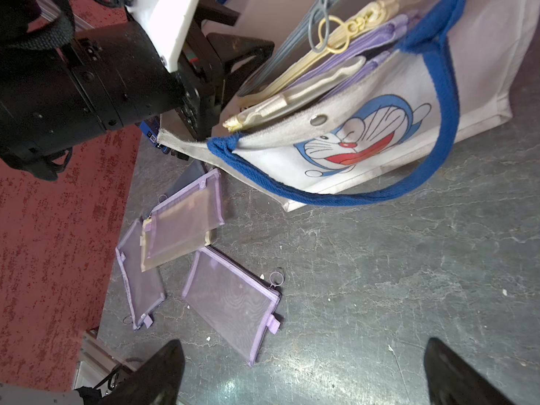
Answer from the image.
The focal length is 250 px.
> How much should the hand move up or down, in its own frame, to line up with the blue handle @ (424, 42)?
up 107 mm
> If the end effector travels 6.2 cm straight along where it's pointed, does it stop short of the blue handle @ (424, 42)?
yes
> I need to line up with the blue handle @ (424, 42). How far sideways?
right 68 mm
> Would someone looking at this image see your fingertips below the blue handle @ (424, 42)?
yes
